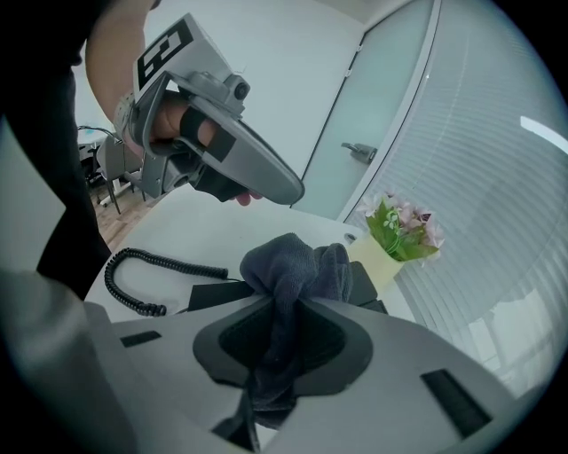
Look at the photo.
Tell me which of the cloth near (x=296, y=261) and the surface at (x=192, y=262) sits nearer to the lens.
Answer:
The cloth near (x=296, y=261).
Which lies at a shorter distance from the camera: the surface at (x=355, y=186) or the surface at (x=176, y=169)?
Answer:
The surface at (x=176, y=169).
How far does the surface at (x=362, y=231) lie from the point of view of this shot?
Answer:
0.451 m.
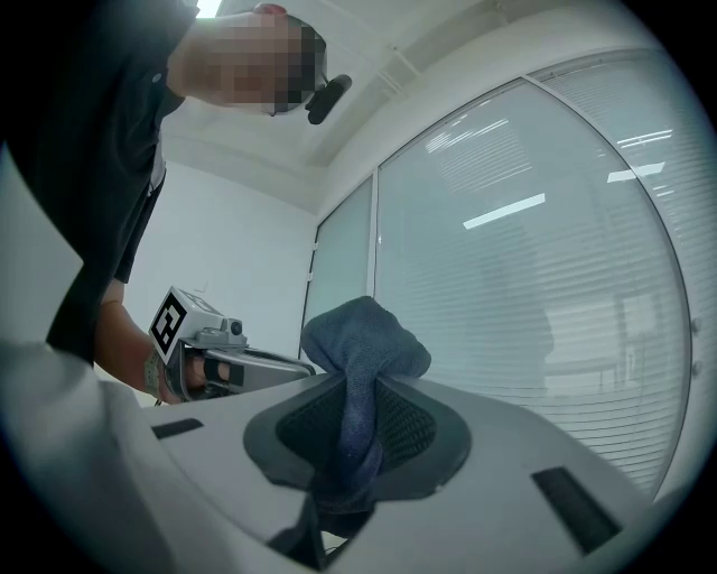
Tell me which of the surface at (x=229, y=151) and the cloth near (x=364, y=336) sits nearer to the lens.
Answer:
The cloth near (x=364, y=336).
Which lies at a shorter distance from the camera: the surface at (x=296, y=276) or the surface at (x=428, y=304)?
Answer:
The surface at (x=428, y=304).
How far does the surface at (x=357, y=380) lie from the point of view of this shot?
Answer:
0.092 m.
